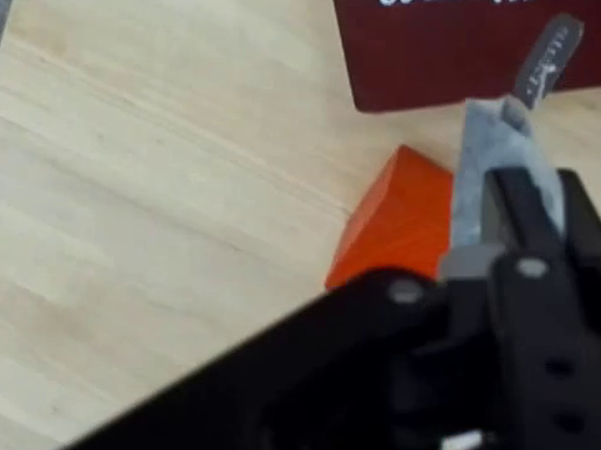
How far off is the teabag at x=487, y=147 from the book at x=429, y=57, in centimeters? 15.8 centimeters
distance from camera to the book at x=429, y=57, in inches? 13.0 inches
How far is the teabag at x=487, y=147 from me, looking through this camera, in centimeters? 17.9 centimeters
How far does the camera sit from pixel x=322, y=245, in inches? 16.5 inches
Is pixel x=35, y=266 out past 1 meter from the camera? No
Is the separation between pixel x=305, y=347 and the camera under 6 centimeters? No
